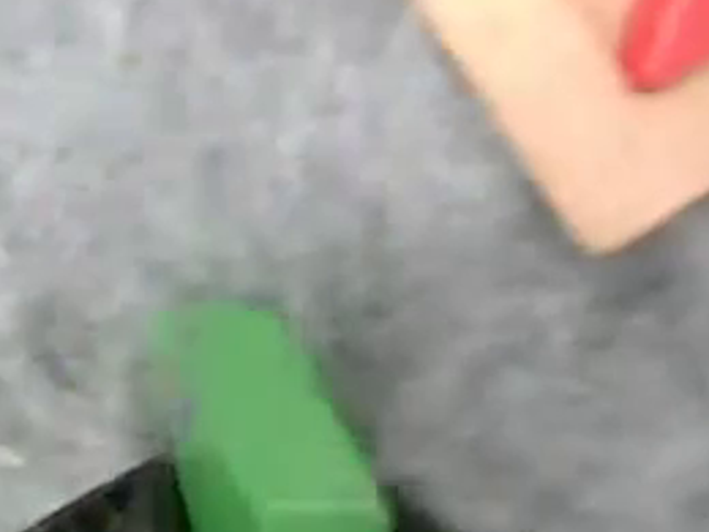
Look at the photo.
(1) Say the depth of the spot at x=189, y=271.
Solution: Around 0.11 m.
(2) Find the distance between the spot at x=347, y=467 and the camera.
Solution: Around 0.09 m.
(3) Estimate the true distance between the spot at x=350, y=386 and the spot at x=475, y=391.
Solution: Around 0.01 m.
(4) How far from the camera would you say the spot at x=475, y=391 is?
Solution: Around 0.12 m.
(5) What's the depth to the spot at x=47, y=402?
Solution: Around 0.11 m.
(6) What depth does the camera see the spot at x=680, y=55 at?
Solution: Around 0.09 m.
